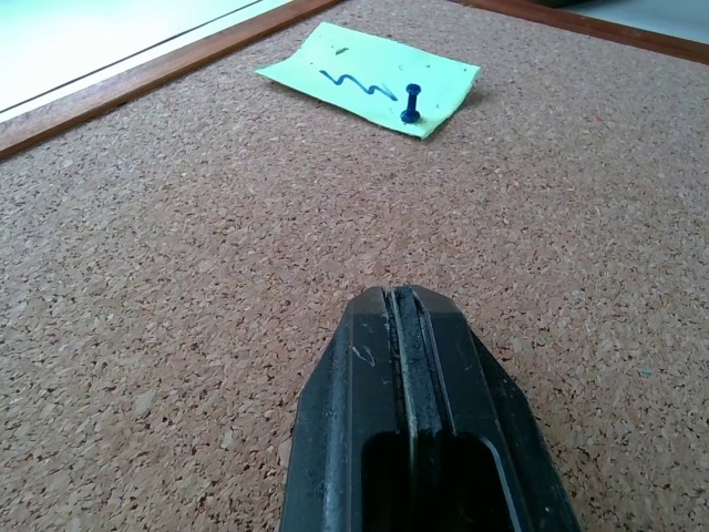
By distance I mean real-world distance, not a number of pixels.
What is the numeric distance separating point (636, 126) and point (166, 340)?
183mm

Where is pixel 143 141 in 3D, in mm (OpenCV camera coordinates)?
(-76, -46, 158)

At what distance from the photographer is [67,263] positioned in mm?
120

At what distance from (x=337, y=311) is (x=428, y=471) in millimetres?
56

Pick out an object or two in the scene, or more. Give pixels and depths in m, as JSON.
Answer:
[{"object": "dark blue pushpin", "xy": [410, 103], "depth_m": 0.164}]

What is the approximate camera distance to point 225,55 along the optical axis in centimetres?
20.4

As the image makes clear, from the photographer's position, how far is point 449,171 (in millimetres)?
149

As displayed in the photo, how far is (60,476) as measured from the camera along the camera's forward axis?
8.5 centimetres

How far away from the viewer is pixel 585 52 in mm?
212

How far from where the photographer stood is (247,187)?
0.14 m

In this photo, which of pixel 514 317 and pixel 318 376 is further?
pixel 514 317

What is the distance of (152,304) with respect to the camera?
0.366 ft

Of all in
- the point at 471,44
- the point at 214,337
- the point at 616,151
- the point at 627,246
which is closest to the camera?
the point at 214,337

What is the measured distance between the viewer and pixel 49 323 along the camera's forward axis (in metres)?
0.11

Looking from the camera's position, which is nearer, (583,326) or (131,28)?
(583,326)

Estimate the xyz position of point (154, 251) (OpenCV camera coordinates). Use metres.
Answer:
(-0.056, -0.005, 0.123)

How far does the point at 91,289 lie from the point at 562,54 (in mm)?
224

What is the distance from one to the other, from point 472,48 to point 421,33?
2.9 centimetres
